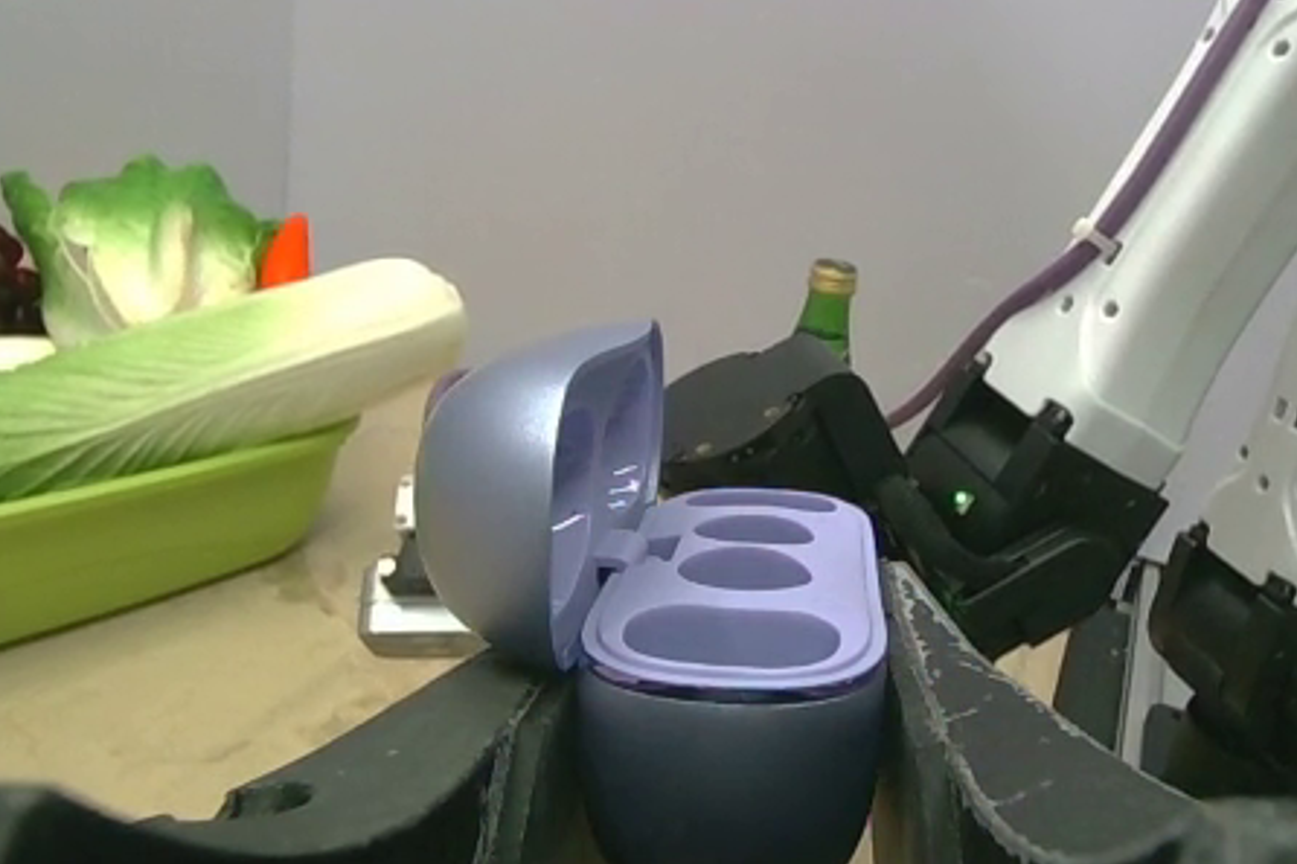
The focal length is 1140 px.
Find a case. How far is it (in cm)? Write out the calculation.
Location: (716, 618)
Edges: (518, 352), (849, 859)
Size in the image = √((849 - 518)² + (859 - 352)²) = 605 px
Physical size ≈ 5.7 cm
Distance from the camera = focal length × physical size / size in the image = 1140 × 5.7 / 605 = 10.7 cm
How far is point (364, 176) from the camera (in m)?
0.912
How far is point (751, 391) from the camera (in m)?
0.336
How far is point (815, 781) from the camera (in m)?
0.101
